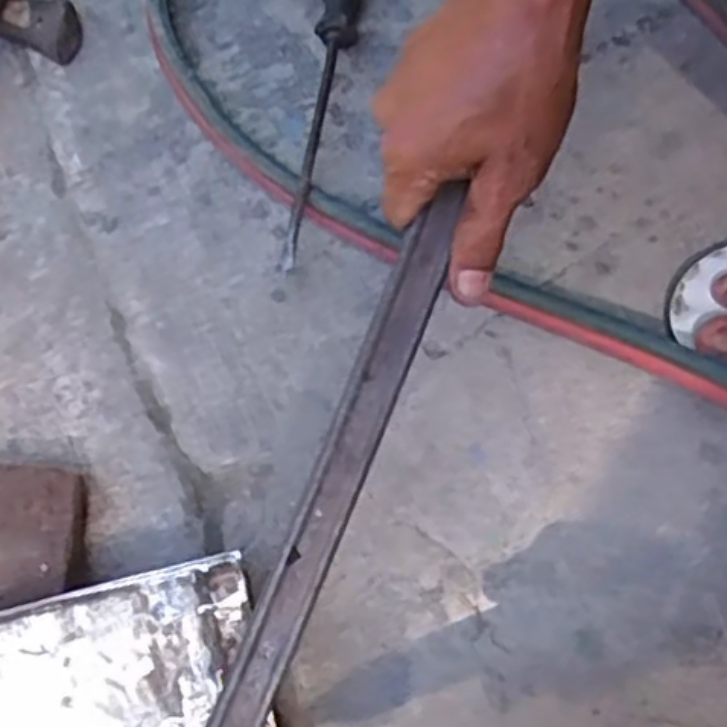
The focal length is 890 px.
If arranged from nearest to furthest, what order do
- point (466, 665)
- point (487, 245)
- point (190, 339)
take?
point (487, 245) < point (466, 665) < point (190, 339)

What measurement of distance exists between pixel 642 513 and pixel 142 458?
30.5cm

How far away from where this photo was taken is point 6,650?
443 mm

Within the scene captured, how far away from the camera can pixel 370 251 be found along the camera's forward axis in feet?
1.910

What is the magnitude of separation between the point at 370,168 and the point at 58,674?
1.199 ft

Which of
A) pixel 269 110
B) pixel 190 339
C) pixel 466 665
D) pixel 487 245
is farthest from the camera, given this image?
pixel 269 110

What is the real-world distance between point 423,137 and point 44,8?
356mm

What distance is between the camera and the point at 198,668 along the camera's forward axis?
1.443 feet

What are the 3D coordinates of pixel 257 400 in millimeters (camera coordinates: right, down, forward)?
(-65, 23, 551)

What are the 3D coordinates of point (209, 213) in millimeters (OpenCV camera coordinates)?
(-101, -98, 594)

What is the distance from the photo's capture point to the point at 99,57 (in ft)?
2.063

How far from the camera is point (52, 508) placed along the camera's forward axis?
0.492 metres

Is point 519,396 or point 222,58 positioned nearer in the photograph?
point 519,396

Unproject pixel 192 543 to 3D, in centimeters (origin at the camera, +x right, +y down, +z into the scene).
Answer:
(-10.2, 10.8, 52.9)

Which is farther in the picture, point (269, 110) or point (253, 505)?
point (269, 110)

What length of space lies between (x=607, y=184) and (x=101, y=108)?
1.126 feet

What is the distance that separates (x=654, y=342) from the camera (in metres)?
0.507

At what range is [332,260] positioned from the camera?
0.583 metres

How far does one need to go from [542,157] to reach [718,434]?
0.247 m

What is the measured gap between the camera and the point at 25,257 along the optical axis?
589mm

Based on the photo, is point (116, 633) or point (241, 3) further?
point (241, 3)

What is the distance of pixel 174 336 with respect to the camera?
563mm

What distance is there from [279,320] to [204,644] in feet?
0.692
